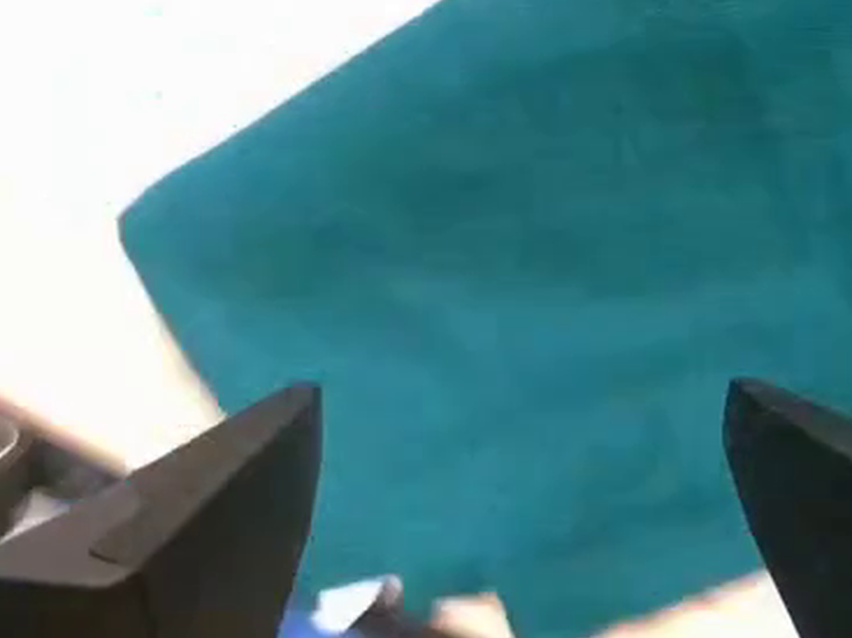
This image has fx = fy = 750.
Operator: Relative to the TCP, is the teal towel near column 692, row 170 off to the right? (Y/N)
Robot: Y
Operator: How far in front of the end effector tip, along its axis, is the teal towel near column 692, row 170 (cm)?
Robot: approximately 4.3 cm
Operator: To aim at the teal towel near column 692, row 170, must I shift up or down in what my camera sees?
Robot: up
